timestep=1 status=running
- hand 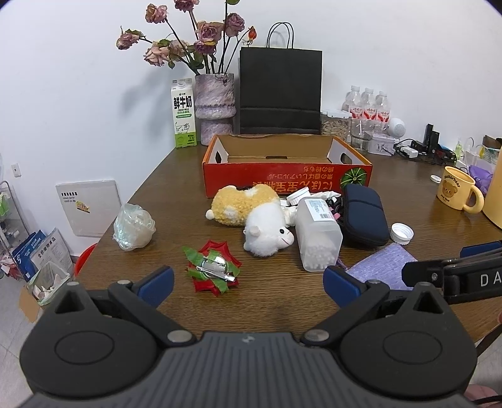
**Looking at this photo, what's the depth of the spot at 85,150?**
86.2 centimetres

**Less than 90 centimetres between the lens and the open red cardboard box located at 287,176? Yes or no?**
Yes

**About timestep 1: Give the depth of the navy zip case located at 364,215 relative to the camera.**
31.7 centimetres

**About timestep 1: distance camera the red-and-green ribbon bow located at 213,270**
24.9 centimetres

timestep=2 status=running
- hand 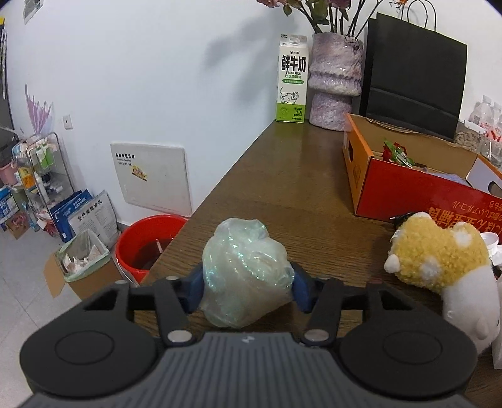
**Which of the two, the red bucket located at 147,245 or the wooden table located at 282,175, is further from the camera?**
The red bucket

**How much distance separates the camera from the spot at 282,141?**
44.4 centimetres

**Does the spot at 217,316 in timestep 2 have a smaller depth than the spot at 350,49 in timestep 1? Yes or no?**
Yes

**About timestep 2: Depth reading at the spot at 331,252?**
20.5 centimetres

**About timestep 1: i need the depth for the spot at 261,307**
24.1 centimetres

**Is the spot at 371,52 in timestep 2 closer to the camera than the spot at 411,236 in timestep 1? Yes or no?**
No

